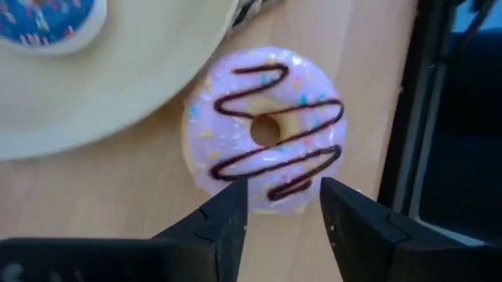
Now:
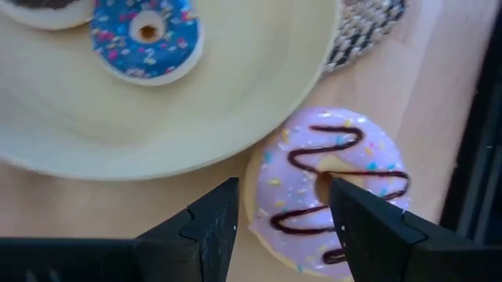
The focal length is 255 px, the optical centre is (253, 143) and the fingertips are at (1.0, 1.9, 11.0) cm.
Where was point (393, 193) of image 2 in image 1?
[327, 121]
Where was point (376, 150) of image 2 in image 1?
[303, 82]
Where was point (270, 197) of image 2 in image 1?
[204, 150]
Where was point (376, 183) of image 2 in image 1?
[309, 115]
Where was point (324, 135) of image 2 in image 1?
[249, 77]
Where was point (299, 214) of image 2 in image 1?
[237, 160]
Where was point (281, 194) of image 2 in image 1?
[215, 144]
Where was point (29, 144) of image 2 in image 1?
out of view
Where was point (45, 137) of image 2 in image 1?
out of view
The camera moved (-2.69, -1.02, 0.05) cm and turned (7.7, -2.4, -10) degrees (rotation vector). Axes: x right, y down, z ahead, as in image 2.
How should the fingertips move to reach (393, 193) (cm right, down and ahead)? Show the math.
Same point in image 1: (327, 121)
Lens distortion: small
With the camera's turn undone = (327, 121) rotated by (-7.7, 2.4, 10) degrees = (339, 169)
Shift in x = 339 - 393 = -54 px
Pixels from centre = 339 - 253 = 86 px
Depth = (focal length × move right - pixels from centre × move ahead) / shift = (255 × (-2.69) - 86 × 0.05) / (-54) = (-685.95 - 4.3) / (-54) = -690.25 / (-54) = 12.8 cm
Right of the camera = (x - centre x) × depth / focal length = (393 - 253) × 12.8 / 255 = 7.0 cm
Down from the camera = (y - centre y) × depth / focal length = (193 - 143) × 12.8 / 255 = 2.5 cm
From the fingertips = (right, down, depth) - fingertips = (7.0, 2.5, 12.8) - (1.0, 1.9, 11.0) = (6.0, 0.6, 1.8) cm
Between the fingers? no
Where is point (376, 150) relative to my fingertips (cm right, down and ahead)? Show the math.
Same point in image 1: (303, 82)
Lens distortion: small
With the camera's turn undone = (303, 82) rotated by (-7.7, 2.4, 10) degrees = (320, 127)
Shift in x = 320 - 376 = -56 px
Pixels from centre = 320 - 253 = 67 px
Depth = (focal length × move right - pixels from centre × move ahead) / shift = (255 × (-2.69) - 67 × 0.05) / (-56) = (-685.95 - 3.35) / (-56) = -689.3 / (-56) = 12.3 cm
Right of the camera = (x - centre x) × depth / focal length = (376 - 253) × 12.3 / 255 = 5.9 cm
Down from the camera = (y - centre y) × depth / focal length = (150 - 143) × 12.3 / 255 = 0.3 cm
From the fingertips = (right, down, depth) - fingertips = (5.9, 0.3, 12.3) - (1.0, 1.9, 11.0) = (4.9, -1.6, 1.3) cm
Between the fingers? no
